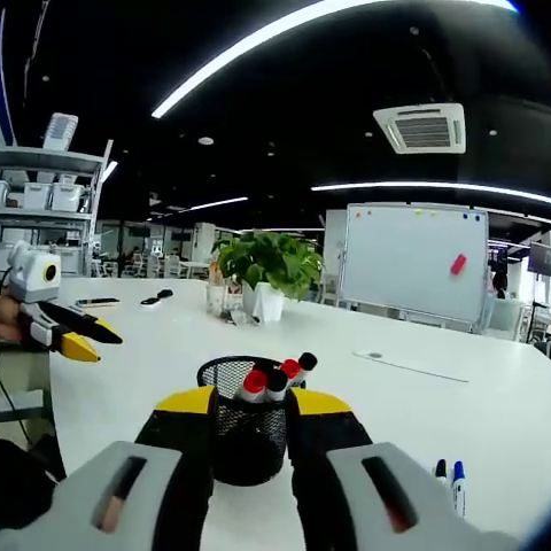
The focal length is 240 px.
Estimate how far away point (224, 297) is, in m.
0.87
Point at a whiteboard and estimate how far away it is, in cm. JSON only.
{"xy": [402, 253], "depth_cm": 113.4}
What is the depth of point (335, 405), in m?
0.08
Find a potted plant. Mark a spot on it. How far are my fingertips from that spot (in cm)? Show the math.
Where the fingertips would meet: pixel (262, 378), depth ≈ 12.8 cm
Potted plant: pixel (274, 266), depth ≈ 71.4 cm
Ahead = object depth - fingertip depth = 71.4 - 12.8 = 58.6 cm
Right of the fingertips ≈ 8.5 cm
Down from the fingertips ≈ -9.5 cm
Straight-line distance = √(ahead² + right² + down²) = √(58.6² + 8.5² + (-9.5)²) = 60.0 cm
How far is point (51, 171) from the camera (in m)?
1.90
